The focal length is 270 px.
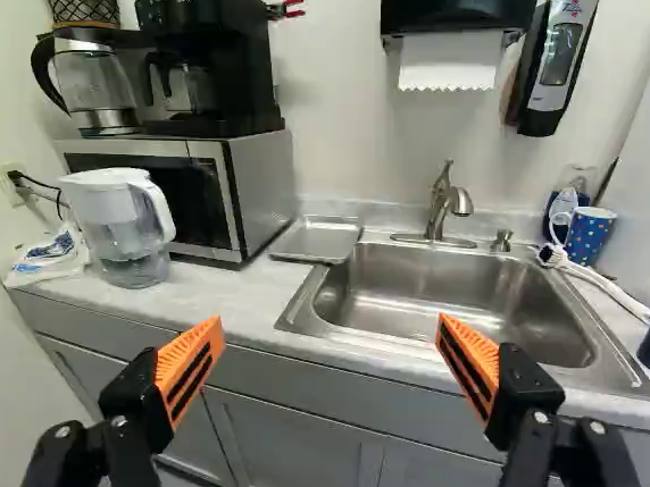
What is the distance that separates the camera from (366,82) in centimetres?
81.5

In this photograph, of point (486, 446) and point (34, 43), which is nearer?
point (486, 446)

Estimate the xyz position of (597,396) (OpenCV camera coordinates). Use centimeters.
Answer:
(40.1, 22.6, 36.9)

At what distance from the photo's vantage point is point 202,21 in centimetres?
55.6

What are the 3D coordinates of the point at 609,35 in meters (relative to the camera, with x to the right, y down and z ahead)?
(0.667, -0.489, 0.616)

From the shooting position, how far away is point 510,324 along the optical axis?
744mm

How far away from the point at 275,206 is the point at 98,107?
48.9cm

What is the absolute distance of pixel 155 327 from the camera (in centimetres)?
57.2

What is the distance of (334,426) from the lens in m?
0.55

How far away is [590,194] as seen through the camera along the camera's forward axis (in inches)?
28.33

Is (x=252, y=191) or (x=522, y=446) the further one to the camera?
(x=252, y=191)

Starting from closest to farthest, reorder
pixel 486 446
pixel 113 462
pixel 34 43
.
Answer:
pixel 113 462 → pixel 486 446 → pixel 34 43

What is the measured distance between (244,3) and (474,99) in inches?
24.44

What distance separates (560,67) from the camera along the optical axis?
61.1cm

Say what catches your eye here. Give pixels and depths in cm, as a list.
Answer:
- microwave (263,191): 75.3 cm
- coffee maker (221,60): 65.5 cm
- soap dispenser (556,60): 60.8 cm
- black paper towel dispenser (459,3): 52.7 cm

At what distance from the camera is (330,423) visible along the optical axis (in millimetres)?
550

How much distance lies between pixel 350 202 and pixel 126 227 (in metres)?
0.65

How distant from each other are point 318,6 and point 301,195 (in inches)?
21.22
